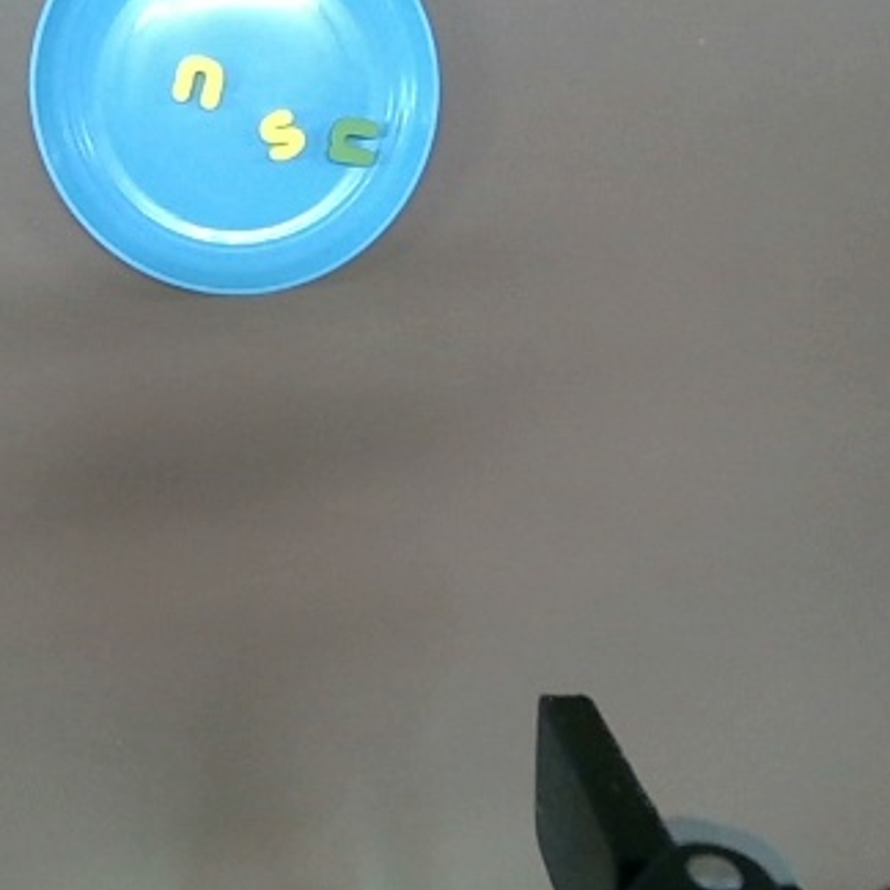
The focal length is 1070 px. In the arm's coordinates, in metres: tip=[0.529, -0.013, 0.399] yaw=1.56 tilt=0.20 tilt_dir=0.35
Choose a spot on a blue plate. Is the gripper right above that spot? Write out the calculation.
Blue plate: pixel (234, 70)
Going straight down, the gripper lands at: (216, 227)
Offset right in the picture: about 0.011 m
Offset up in the picture: about 0.079 m
Picture right, in the arm's axes = (cos(yaw), sin(yaw)) = (cos(1.56), sin(1.56)) = (0.011, 1.000)
Picture up, in the arm's axes = (-sin(yaw), cos(yaw)) = (-1.000, 0.011)
Move = offset right * picture right + offset up * picture up = 0.011 * (0.011, 1.000) + 0.079 * (-1.000, 0.011) = (-0.079, 0.012) m
Goal = tip + move = (0.529, -0.013) + (-0.079, 0.012) = (0.450, -0.001) m
Distance to move = sqrt((-0.079)^2 + 0.012^2) = 0.080 m
Lined up (within 0.02 m)? 0.080 >= 0.02, so no
